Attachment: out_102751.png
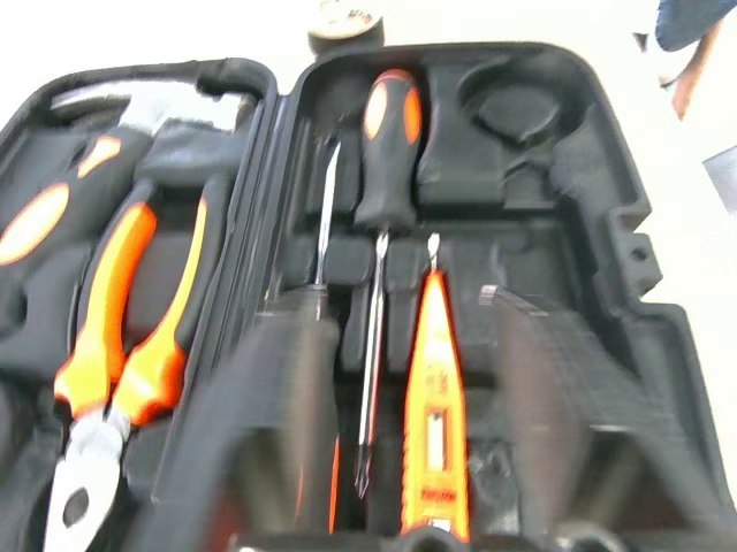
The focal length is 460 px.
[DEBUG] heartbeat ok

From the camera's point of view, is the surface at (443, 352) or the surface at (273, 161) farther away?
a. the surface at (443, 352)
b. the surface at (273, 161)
b
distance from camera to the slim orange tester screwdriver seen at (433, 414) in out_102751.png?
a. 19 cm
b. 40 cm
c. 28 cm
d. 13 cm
d
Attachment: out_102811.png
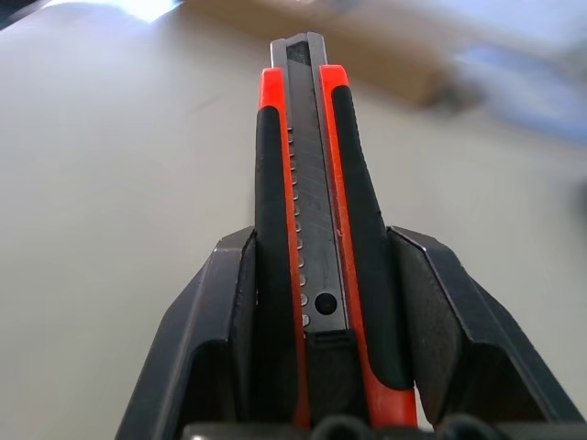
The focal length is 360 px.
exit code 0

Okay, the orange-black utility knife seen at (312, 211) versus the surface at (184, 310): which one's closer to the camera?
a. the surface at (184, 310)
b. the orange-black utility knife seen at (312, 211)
a
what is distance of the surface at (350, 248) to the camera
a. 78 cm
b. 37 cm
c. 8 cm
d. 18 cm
c
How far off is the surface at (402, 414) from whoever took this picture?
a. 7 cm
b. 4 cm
a
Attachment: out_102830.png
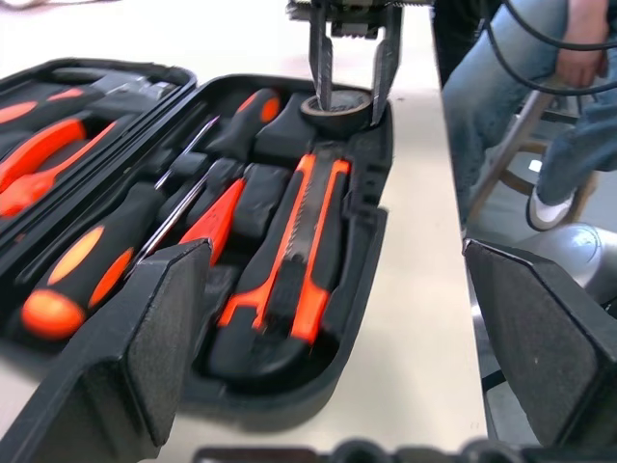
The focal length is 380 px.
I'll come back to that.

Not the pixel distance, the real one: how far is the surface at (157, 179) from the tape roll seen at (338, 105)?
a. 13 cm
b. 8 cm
a
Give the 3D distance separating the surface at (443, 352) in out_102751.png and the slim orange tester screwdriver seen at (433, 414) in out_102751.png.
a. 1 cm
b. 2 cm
b
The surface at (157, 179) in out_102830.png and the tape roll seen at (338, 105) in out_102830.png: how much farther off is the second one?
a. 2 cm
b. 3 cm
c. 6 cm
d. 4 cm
d
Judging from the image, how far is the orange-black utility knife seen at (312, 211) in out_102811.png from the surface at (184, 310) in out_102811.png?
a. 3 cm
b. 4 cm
b
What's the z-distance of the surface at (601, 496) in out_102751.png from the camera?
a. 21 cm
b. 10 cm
b
